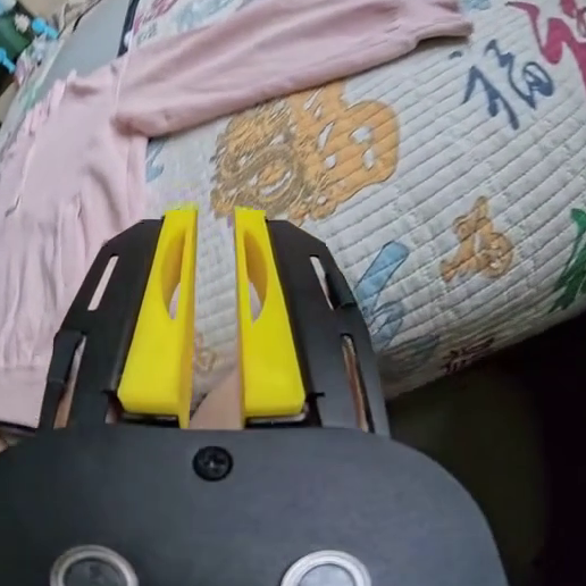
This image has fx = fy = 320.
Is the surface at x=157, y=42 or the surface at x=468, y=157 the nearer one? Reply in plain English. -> Going with the surface at x=468, y=157.
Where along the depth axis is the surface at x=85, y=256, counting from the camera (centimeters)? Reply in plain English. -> Its depth is about 37.6cm.
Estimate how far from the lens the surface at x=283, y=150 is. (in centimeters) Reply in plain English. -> Depth: 34.4cm.
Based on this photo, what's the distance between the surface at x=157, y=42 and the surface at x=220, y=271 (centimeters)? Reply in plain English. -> Best guess: 55.8cm.
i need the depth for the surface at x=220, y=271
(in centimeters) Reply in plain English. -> Roughly 33.9cm from the viewpoint.
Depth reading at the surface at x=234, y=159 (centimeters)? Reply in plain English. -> 36.7cm from the camera.
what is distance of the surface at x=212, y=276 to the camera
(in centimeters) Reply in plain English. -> It's about 34.0cm away.
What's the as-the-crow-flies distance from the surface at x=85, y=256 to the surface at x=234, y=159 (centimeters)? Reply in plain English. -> Around 24.7cm.
